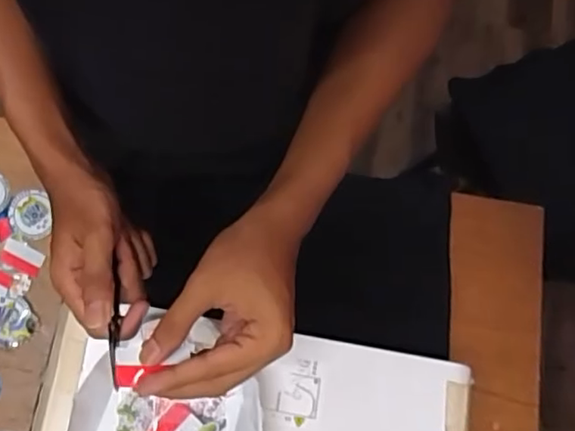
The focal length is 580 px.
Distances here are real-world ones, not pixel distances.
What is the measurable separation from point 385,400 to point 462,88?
0.689 m

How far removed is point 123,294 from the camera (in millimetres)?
417

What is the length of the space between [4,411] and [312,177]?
51.2cm

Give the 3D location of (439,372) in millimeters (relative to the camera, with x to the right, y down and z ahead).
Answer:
(140, 149, 606)

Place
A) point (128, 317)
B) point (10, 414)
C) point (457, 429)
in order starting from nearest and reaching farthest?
1. point (128, 317)
2. point (457, 429)
3. point (10, 414)

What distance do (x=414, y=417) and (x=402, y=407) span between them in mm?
14

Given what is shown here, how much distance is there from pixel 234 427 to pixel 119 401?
4.24 inches

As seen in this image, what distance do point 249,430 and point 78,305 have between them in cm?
20.3

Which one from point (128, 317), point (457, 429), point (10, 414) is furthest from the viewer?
point (10, 414)

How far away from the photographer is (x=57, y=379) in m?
0.541

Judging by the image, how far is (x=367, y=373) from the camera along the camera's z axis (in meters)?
0.594

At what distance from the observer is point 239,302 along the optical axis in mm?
382

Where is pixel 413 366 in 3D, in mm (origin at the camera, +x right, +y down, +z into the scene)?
(116, 144, 605)

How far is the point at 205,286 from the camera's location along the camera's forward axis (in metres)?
0.387

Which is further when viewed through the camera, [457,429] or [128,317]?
[457,429]

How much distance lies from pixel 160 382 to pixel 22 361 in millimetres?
412

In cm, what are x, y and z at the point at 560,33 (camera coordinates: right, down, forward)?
(75.9, -52.4, 174.6)

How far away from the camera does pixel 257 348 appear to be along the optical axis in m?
0.377

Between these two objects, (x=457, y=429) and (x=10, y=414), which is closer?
(x=457, y=429)

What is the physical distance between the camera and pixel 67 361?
544 millimetres

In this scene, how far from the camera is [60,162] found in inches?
16.41

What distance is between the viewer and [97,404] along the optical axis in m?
0.528
